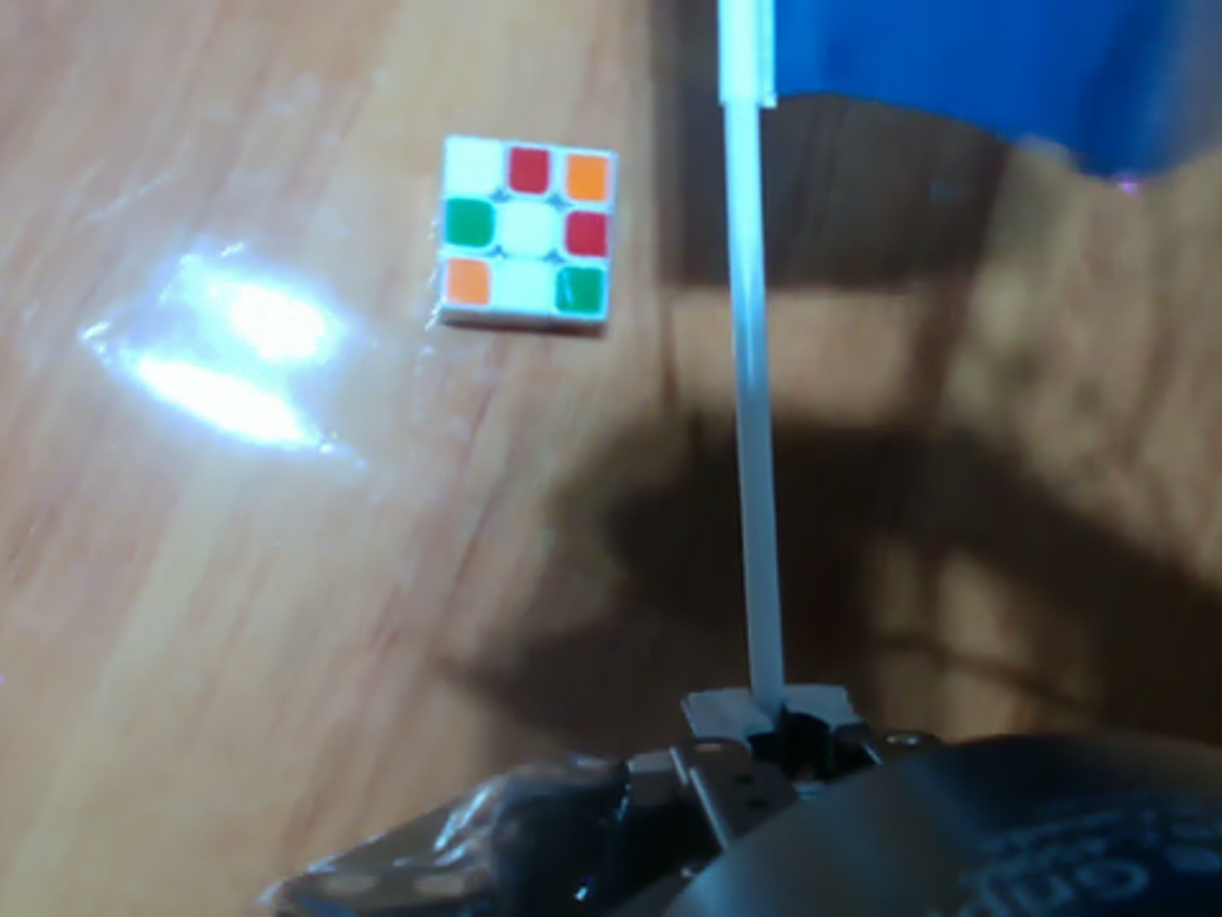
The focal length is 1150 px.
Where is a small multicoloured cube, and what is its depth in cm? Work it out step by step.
Location: (528, 192)
Opposite edges: (522, 325), (531, 147)
Apparent size = sqrt((531 - 522)^2 + (325 - 147)^2) = 178 px
Real size: about 5.7 cm
Depth = focal length * real size / apparent size = 1150 * 5.7 / 178 = 36.8 cm
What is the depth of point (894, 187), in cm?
44.9
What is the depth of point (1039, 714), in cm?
46.8
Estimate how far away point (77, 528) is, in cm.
40.8
